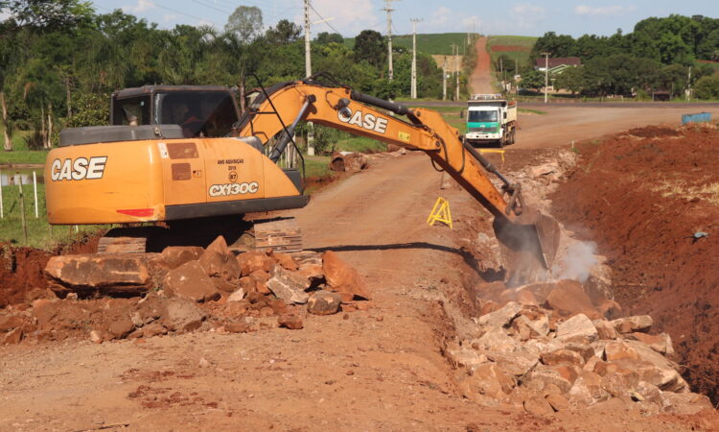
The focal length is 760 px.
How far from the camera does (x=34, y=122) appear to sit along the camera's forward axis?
58.6 m

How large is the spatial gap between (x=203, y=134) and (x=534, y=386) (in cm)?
676

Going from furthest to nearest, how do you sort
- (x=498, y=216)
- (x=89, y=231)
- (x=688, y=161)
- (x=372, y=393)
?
(x=688, y=161) > (x=89, y=231) > (x=498, y=216) > (x=372, y=393)

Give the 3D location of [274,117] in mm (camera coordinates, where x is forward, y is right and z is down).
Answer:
(13539, -1502, -1739)

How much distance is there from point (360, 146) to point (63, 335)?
32.7 metres

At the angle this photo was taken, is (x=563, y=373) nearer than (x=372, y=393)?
No

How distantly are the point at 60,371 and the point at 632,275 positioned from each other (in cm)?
1546

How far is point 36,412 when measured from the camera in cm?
784

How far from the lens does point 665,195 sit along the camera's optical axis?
24844 millimetres

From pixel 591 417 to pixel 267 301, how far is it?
5.02 meters

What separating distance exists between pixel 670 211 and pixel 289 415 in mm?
17724

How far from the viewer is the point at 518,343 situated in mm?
12992

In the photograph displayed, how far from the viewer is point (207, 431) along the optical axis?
7473 millimetres

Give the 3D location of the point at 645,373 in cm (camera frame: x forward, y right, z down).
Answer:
(1203, 450, 248)

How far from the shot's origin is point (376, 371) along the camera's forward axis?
9703 mm

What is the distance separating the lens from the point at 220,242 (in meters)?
12.0

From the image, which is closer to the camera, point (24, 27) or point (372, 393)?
point (372, 393)

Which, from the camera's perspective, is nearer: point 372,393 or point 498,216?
point 372,393

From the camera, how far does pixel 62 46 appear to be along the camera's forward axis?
217 feet

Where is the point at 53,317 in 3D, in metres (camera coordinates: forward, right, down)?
(11.01, -4.41, 1.46)

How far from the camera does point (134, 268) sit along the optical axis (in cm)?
1139

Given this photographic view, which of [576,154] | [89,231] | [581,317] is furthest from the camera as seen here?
[576,154]

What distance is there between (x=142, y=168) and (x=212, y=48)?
38.2 metres
